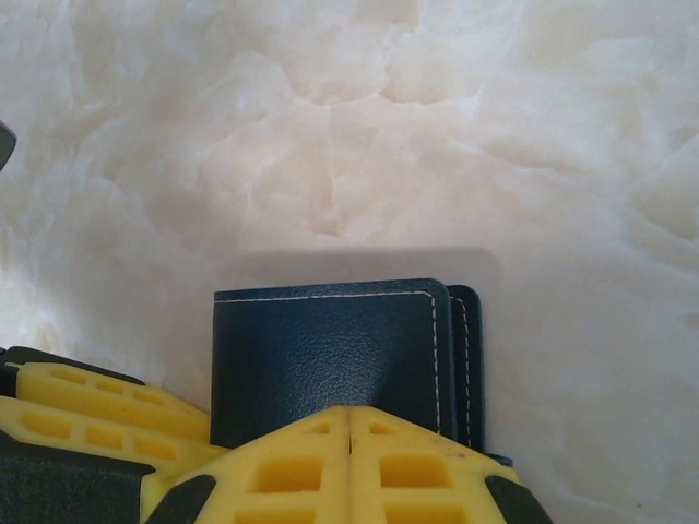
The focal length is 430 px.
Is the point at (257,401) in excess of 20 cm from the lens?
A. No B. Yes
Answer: A
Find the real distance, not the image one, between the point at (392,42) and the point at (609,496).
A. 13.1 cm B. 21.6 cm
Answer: A
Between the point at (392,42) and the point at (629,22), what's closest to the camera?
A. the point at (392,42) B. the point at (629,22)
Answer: B
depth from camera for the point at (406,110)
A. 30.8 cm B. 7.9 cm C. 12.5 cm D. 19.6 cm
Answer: C
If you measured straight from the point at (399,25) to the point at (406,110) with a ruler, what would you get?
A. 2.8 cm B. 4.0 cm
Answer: A
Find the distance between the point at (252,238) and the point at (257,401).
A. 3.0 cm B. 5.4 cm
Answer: B
